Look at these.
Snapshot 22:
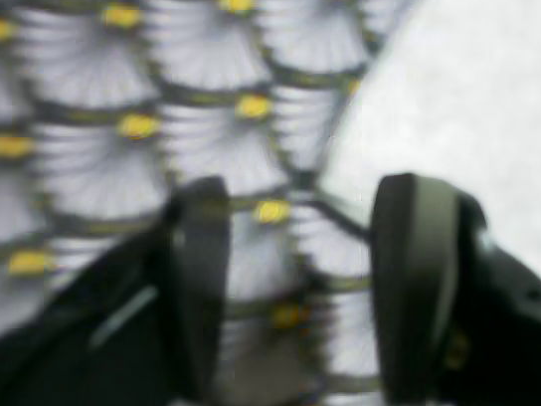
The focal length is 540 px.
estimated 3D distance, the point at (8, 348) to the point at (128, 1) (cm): 9.4
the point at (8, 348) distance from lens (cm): 6.9
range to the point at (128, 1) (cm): 13.5
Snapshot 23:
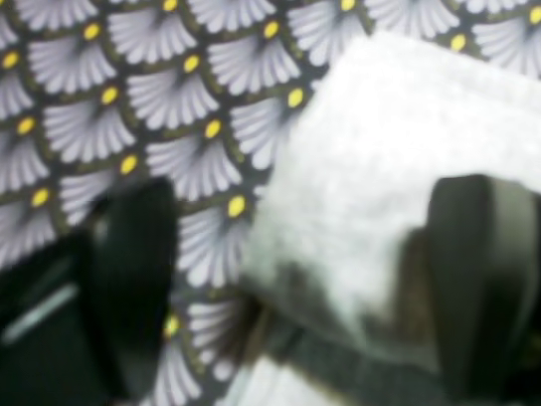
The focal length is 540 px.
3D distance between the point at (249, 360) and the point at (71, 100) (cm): 10.5
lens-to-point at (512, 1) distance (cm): 17.9
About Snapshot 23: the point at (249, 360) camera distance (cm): 14.5
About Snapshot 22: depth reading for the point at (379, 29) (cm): 14.7
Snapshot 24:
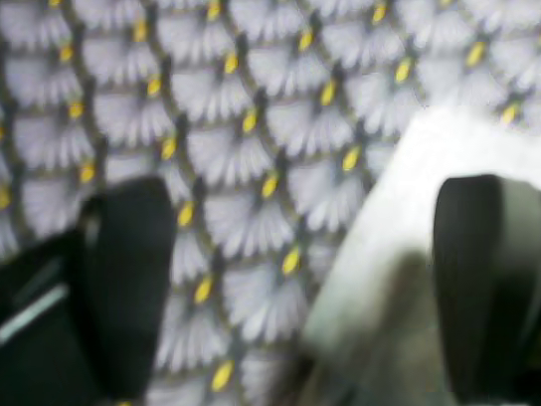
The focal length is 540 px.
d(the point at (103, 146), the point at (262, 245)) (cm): 6.7
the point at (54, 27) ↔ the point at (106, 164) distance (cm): 6.8
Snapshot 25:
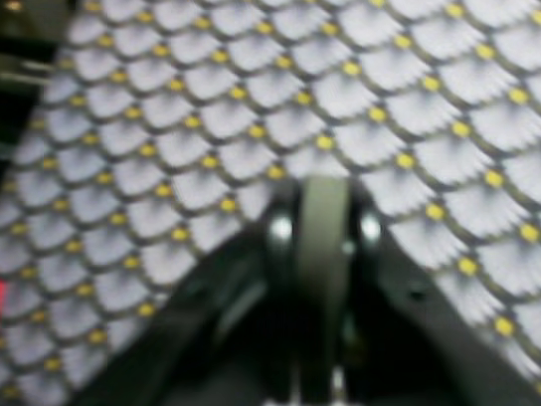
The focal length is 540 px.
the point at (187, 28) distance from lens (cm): 31.9
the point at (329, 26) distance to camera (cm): 28.3
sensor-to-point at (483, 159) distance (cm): 23.0
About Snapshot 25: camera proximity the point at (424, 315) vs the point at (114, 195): point at (424, 315)
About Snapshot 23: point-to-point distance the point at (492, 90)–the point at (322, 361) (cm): 9.5
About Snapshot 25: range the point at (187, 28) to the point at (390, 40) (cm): 11.9
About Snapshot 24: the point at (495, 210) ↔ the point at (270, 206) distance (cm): 9.8
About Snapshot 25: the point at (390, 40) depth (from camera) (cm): 26.7
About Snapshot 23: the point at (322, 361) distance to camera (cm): 14.3
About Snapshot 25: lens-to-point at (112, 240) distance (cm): 28.5
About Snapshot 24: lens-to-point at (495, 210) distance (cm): 8.4
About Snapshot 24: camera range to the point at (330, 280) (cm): 16.2
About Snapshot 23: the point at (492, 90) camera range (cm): 16.2
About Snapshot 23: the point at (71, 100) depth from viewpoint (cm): 18.6
